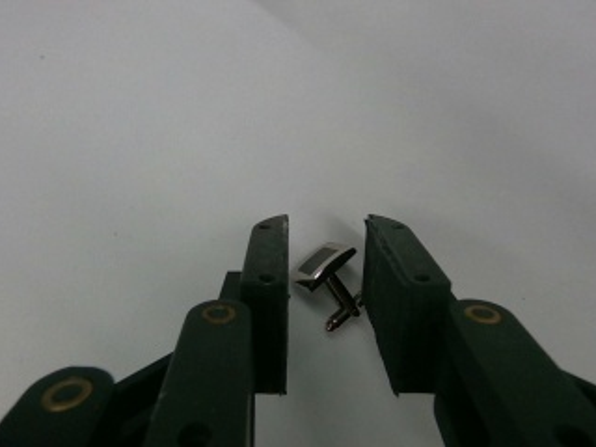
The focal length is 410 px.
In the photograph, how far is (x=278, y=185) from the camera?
4.79 inches

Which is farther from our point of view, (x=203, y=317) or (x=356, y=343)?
(x=356, y=343)

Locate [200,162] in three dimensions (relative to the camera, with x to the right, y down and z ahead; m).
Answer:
(-0.030, -0.018, 0.122)

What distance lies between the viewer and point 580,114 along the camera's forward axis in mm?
126

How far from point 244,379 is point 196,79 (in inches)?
3.94

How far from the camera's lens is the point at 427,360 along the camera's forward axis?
0.246ft

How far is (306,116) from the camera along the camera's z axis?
0.125 metres

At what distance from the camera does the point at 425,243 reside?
0.393 feet

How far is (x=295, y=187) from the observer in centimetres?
12.2

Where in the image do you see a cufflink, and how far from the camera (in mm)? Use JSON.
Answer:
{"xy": [328, 272], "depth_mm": 100}

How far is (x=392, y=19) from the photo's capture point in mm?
130

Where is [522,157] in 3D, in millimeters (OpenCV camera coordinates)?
(69, -20, 124)

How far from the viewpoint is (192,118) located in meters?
0.124

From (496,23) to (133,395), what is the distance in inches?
5.70

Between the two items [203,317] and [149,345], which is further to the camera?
[149,345]

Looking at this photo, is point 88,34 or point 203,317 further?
point 88,34

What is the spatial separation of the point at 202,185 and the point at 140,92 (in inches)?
1.41

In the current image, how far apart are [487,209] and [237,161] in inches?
3.01
